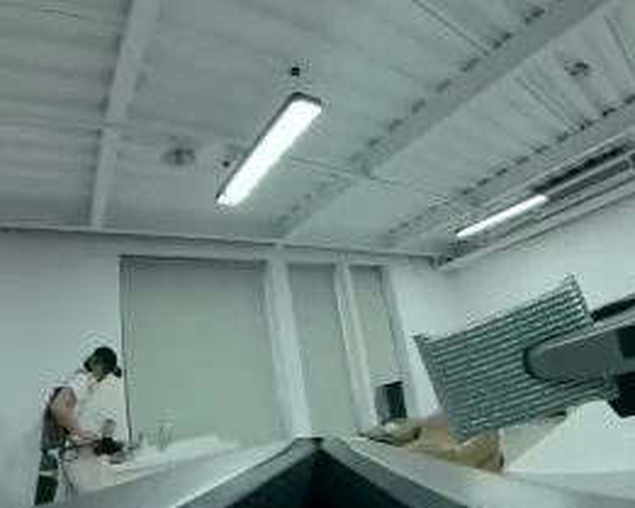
**Question:** what is distance of the spot at x=142, y=176 to the camera
In feet, please.
**Answer:** 8.6

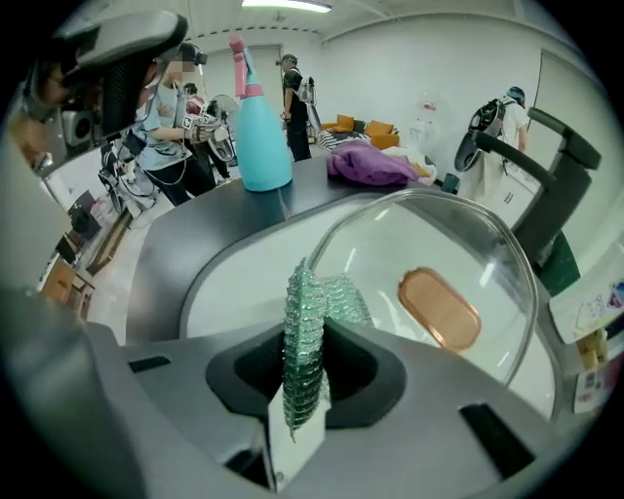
**Question:** what is distance of the spot at x=361, y=123 to the camera
In feet, please.
**Answer:** 7.8

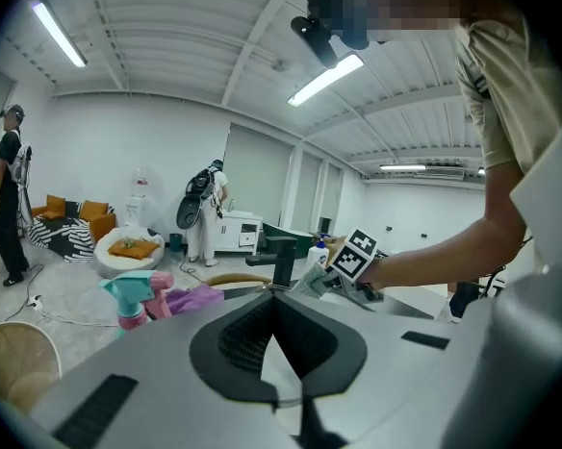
**Question:** what is distance of the spot at x=254, y=252 to the camera
In feet, please.
**Answer:** 8.5

